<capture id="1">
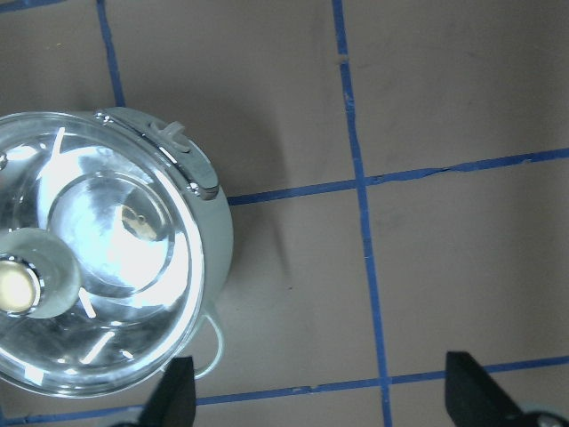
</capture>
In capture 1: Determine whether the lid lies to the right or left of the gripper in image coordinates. left
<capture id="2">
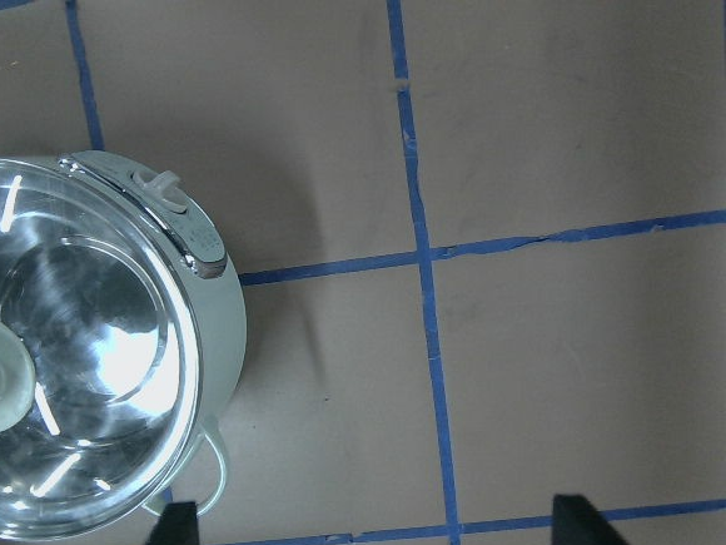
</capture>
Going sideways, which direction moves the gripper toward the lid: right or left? left
